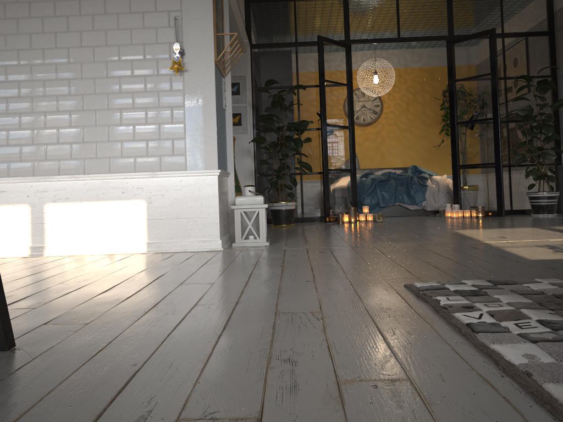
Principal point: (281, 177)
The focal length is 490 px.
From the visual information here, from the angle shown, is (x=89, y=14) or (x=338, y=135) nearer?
(x=89, y=14)

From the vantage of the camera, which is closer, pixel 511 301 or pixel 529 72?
pixel 511 301

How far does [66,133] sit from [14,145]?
1.32 ft

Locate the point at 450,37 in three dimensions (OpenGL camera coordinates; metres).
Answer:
(2.21, 1.85, -6.38)

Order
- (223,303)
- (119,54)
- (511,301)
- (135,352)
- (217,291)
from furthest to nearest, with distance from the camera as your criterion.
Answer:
1. (119,54)
2. (217,291)
3. (223,303)
4. (511,301)
5. (135,352)

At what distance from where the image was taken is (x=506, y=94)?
634 centimetres

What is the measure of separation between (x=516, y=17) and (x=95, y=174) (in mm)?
5641

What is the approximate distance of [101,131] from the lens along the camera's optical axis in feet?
11.9

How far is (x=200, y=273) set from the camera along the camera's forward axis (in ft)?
8.43

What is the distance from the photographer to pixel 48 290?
226 cm

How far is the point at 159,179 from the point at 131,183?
22 cm

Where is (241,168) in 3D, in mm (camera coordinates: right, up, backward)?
(-513, 121, -6259)

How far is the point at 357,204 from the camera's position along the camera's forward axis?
634 cm

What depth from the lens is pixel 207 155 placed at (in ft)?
11.8

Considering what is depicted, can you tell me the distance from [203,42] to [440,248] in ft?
7.35

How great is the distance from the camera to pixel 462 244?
343 centimetres

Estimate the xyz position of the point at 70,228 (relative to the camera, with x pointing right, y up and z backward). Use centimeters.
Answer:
(-158, -38, -364)

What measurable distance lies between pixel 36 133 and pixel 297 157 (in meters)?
3.21

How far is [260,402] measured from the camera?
0.98 m

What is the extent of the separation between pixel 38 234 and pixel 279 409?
3249 mm

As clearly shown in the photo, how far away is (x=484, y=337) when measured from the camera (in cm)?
126

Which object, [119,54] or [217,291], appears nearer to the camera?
[217,291]

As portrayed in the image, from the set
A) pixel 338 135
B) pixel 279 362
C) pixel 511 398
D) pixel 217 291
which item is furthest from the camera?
pixel 338 135
